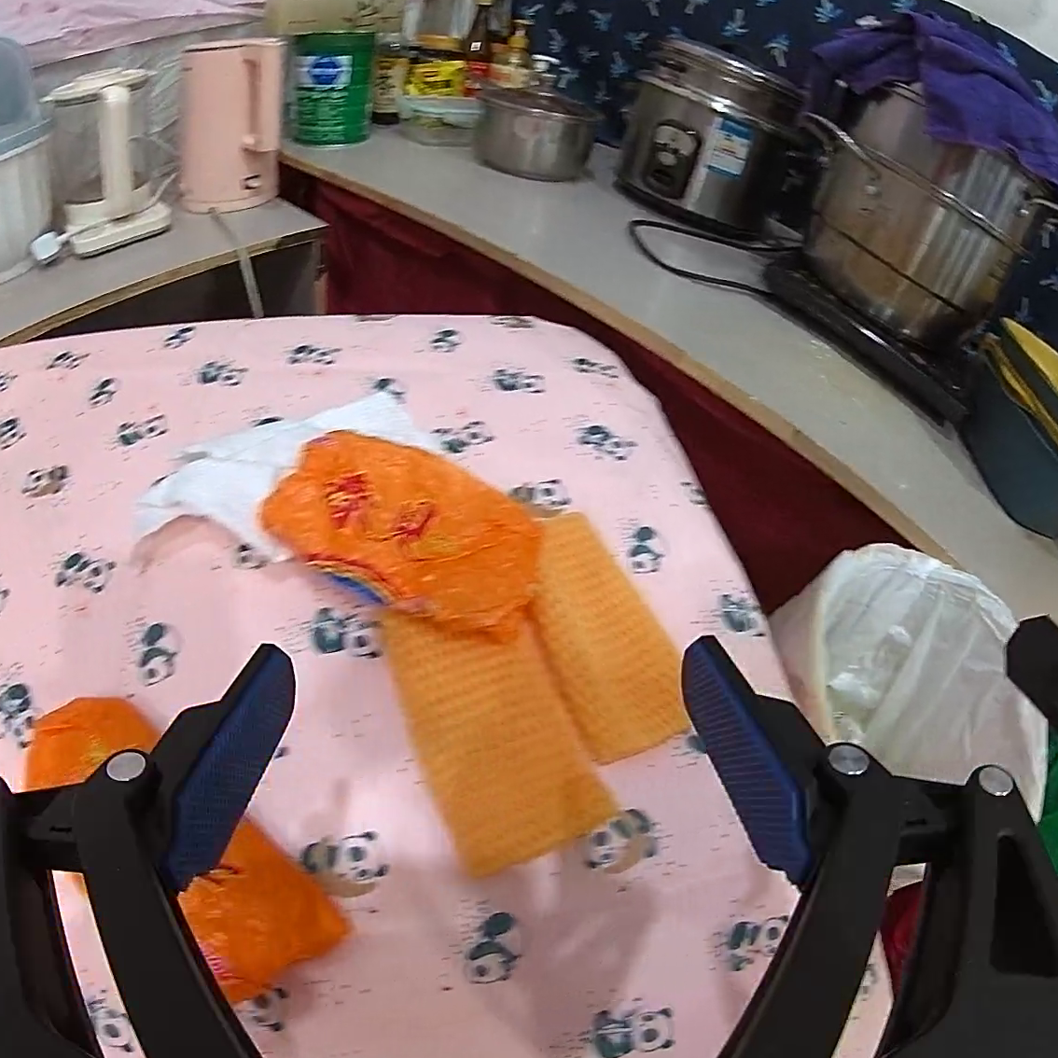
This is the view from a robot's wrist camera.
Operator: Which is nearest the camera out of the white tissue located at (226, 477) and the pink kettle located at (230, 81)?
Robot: The white tissue.
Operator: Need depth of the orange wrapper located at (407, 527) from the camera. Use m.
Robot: 0.273 m.
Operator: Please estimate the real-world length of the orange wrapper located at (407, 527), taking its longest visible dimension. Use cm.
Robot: 12.8 cm.
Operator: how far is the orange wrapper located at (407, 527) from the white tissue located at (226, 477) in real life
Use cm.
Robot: 9.8 cm.
